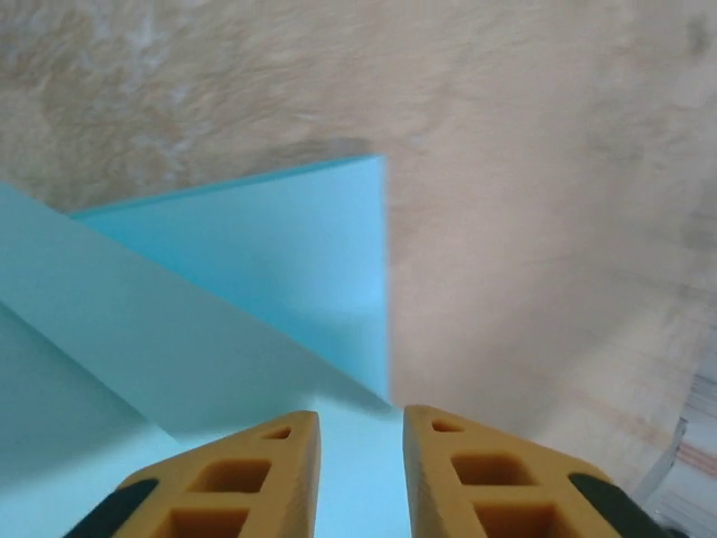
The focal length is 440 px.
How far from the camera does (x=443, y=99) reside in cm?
12.1

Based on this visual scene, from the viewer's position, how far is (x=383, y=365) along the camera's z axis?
0.137m

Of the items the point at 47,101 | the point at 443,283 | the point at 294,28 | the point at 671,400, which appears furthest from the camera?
the point at 671,400

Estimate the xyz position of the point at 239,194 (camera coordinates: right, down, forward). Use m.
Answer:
(-0.024, -0.015, 0.090)

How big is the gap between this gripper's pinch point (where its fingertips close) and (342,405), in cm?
3.4

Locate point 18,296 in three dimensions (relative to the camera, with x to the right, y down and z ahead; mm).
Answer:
(-53, 5, 69)

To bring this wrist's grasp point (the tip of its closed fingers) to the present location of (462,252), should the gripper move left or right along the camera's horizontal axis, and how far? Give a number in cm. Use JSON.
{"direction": "right", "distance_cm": 3.6}

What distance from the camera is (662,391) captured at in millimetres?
436

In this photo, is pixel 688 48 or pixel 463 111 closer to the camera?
pixel 463 111

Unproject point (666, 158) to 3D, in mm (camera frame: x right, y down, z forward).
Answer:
(179, -62, 247)

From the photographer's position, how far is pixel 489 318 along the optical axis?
6.78 inches

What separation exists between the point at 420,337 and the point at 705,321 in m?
0.493

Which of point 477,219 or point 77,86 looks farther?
point 477,219

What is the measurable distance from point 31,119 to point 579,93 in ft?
0.576

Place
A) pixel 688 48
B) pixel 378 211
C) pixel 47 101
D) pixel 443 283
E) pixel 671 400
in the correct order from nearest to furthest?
pixel 47 101
pixel 378 211
pixel 443 283
pixel 688 48
pixel 671 400

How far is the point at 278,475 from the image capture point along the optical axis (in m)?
0.065

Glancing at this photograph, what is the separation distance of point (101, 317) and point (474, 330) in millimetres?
129

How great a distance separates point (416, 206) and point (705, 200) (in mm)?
322

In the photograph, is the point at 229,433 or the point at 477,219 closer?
the point at 229,433

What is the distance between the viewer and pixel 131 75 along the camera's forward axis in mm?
73

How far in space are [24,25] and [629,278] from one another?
0.301 metres

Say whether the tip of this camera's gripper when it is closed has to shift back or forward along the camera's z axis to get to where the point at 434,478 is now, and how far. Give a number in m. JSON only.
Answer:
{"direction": "back", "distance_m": 0.030}

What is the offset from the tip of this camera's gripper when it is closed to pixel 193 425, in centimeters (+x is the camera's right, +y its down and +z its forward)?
(-3.6, 0.0, 0.1)

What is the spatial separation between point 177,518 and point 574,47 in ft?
0.592

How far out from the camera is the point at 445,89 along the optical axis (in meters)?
0.121

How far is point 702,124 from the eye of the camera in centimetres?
27.3

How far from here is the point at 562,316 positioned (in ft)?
0.716
